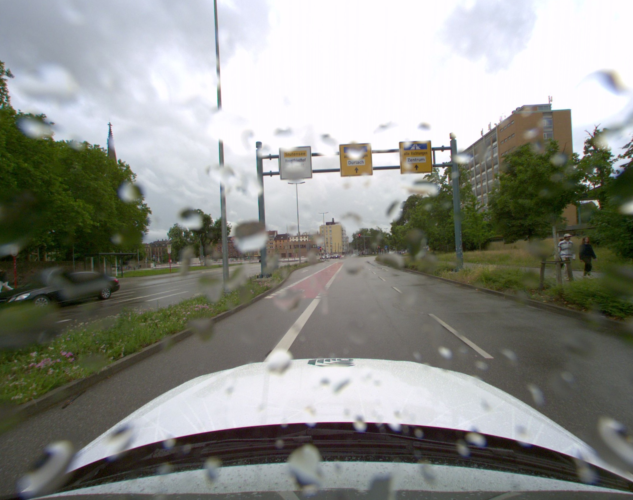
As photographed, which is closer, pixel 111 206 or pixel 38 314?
pixel 38 314

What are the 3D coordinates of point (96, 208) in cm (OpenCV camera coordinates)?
(-2291, -423, 3015)

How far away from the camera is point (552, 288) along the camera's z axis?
23.0ft

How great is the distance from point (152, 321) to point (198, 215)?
166 ft

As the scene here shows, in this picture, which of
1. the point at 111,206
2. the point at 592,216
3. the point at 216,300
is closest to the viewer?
the point at 216,300

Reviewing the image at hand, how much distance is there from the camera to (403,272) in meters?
22.2

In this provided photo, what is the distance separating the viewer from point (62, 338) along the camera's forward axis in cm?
515

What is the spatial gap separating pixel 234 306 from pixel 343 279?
10.4 meters

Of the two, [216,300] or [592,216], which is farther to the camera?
[592,216]

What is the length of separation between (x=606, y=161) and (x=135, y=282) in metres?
30.9

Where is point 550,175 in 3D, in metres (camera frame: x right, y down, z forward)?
(6.70, -2.11, 7.71)

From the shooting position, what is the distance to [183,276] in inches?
1306

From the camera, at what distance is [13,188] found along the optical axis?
1859 centimetres

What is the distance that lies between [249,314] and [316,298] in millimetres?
2843

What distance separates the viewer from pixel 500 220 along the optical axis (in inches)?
1077

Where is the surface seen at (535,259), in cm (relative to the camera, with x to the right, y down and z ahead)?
(1501, 67, 1848)

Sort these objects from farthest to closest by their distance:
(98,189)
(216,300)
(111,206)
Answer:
(111,206)
(98,189)
(216,300)

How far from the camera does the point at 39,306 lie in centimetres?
1127

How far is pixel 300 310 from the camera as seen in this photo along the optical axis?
7.87m

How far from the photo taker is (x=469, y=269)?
42.8ft

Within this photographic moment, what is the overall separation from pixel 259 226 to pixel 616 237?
62.1ft

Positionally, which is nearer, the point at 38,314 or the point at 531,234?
the point at 38,314

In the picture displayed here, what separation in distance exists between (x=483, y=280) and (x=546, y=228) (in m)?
18.9
